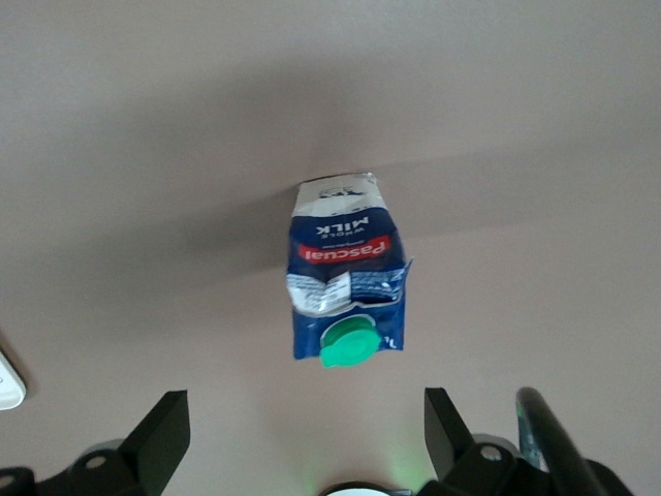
In this photo, of the point at [136, 304] and the point at [311, 478], the more distant one is the point at [311, 478].
A string stretched from the point at [311, 478] to the point at [9, 346] would measure 458 mm.
The camera sees the point at [574, 94] at a depth of 354 mm.
The segment joining the point at [628, 211] and the point at [482, 242] has a length of 149 mm.
The distance from the camera to the point at [482, 242] is 424 mm.
